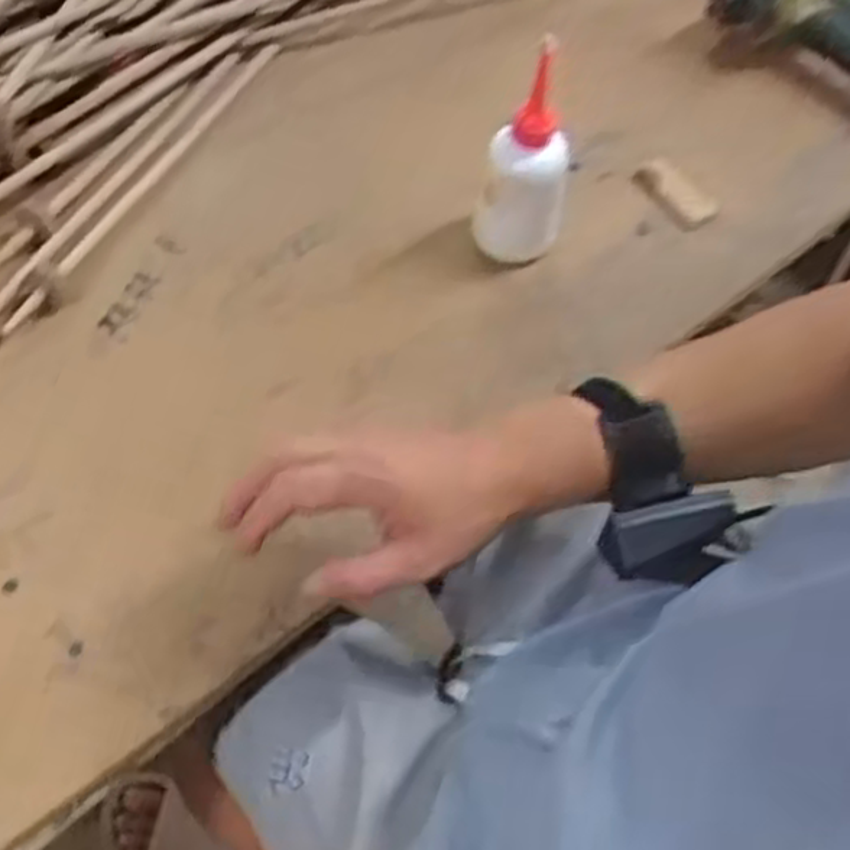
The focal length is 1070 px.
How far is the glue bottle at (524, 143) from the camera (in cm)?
74.5
